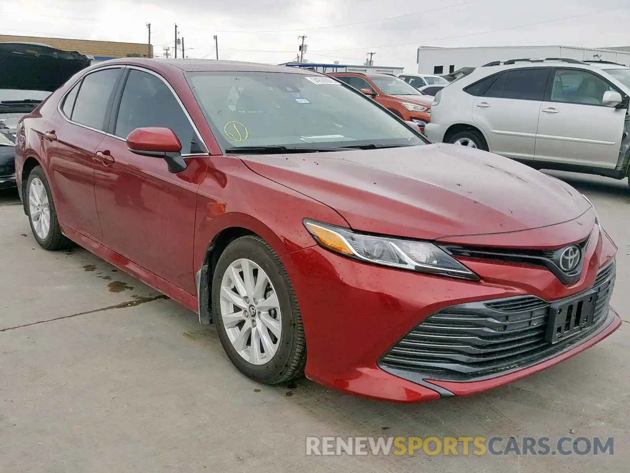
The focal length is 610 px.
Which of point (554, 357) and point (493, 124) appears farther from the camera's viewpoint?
point (493, 124)

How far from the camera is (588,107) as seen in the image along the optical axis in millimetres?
7566

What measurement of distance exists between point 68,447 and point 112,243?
5.68 feet

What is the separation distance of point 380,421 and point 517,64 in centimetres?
709

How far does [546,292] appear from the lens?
243 centimetres

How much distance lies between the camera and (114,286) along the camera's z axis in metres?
4.32

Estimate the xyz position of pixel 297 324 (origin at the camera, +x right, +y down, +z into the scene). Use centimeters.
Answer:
(-8, 37, 261)

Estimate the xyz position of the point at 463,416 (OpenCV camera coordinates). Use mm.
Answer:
(659, 797, 2723)

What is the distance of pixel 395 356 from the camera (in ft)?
7.81

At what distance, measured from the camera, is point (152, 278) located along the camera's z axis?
356cm

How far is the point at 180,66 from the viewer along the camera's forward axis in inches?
144

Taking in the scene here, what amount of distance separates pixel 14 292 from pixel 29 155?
4.49 feet

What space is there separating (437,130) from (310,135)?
5.93m

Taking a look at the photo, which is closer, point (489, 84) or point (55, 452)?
point (55, 452)

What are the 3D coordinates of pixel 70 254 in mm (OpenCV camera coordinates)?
(-2009, 147, 5039)

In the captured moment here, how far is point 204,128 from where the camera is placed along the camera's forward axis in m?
3.22

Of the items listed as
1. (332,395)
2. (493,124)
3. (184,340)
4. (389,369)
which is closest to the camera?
(389,369)

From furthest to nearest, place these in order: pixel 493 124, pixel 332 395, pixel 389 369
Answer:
1. pixel 493 124
2. pixel 332 395
3. pixel 389 369

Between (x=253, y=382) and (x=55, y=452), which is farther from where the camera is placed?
(x=253, y=382)

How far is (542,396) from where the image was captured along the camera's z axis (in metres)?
2.88

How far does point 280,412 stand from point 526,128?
6453 millimetres

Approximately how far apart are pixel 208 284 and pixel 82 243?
168 centimetres

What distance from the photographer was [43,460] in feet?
7.70
